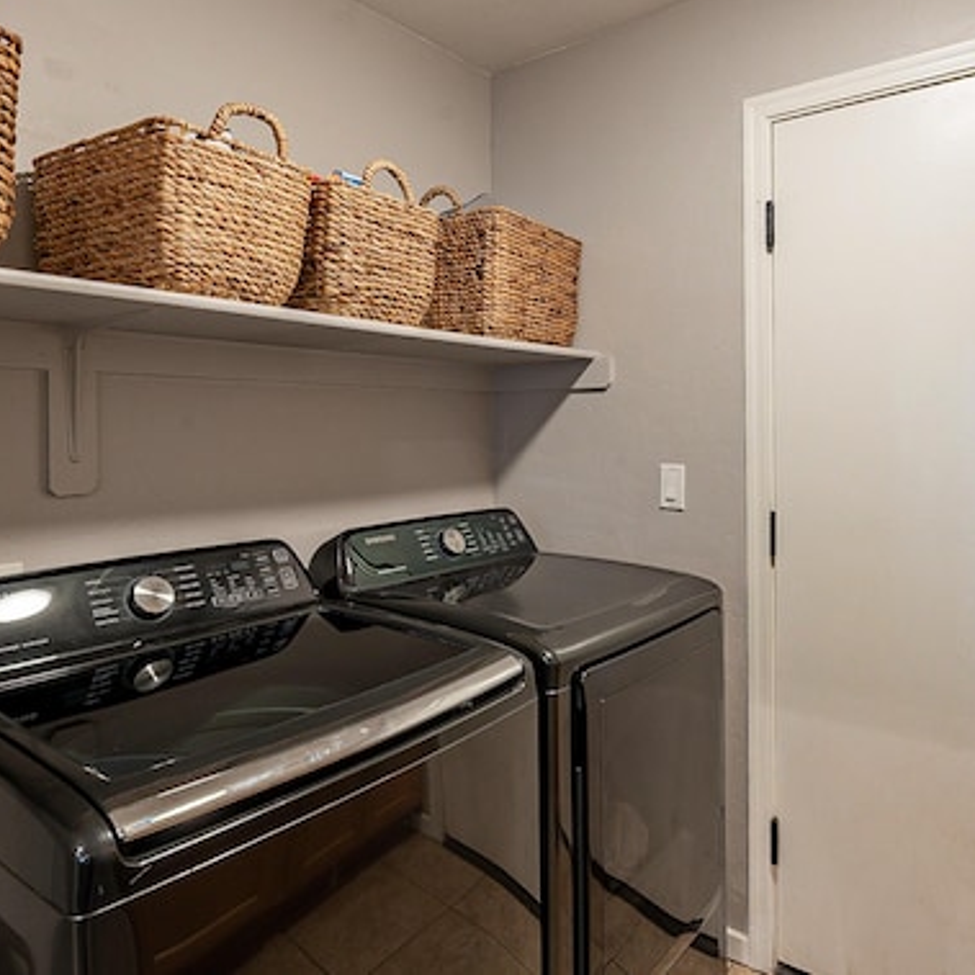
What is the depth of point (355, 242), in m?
1.544
